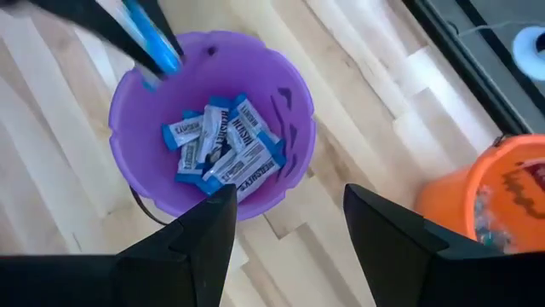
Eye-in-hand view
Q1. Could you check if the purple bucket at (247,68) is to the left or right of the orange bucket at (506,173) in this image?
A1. left

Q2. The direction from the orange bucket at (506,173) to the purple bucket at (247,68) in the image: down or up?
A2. up

